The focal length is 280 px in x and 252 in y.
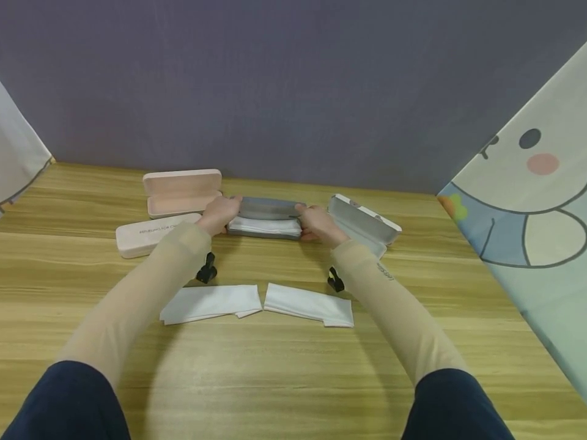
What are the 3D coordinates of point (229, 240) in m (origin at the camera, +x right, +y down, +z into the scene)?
(-0.129, 0.046, 0.546)

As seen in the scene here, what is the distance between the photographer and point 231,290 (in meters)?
0.460

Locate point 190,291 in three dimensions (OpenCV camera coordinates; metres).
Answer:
(-0.170, 0.131, 0.443)

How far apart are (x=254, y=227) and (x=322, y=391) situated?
32.3 centimetres

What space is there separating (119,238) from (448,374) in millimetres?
512

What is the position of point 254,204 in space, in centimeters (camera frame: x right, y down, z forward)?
(-8.4, -3.6, 58.4)

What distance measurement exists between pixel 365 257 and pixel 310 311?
14.5 cm

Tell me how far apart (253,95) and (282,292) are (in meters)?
0.396

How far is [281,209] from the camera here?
1.963 feet

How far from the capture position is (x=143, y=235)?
0.474 metres

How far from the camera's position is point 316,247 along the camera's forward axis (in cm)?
57.8

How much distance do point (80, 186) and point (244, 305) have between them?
46.7cm

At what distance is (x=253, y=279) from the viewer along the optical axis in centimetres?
49.0

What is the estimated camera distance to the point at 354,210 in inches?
23.55

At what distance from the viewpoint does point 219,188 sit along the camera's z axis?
62.6 centimetres

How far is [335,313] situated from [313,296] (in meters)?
0.048

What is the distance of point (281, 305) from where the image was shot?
0.471 meters

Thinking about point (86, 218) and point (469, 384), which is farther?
point (86, 218)

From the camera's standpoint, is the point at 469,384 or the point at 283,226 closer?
the point at 469,384

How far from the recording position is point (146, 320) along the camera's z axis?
0.295m
